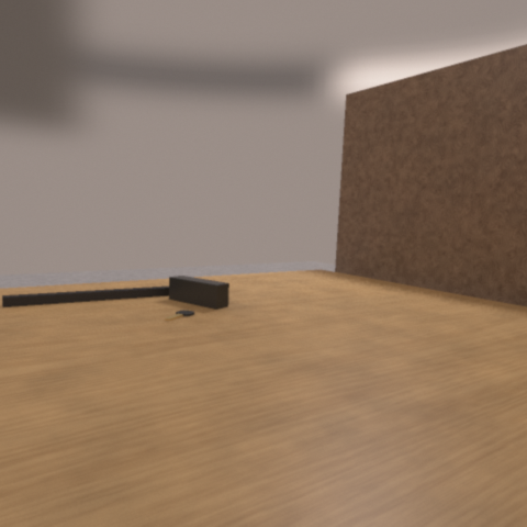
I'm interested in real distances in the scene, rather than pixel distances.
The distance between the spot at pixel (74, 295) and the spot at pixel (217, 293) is 20 cm.
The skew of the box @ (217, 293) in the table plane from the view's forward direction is 56°.
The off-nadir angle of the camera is 83°.
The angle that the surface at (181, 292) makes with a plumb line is 0°.
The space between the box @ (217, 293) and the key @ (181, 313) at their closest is 4 cm.
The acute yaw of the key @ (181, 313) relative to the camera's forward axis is 24°.
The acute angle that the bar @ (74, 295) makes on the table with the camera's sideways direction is 33°.
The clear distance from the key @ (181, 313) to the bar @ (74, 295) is 11 cm.
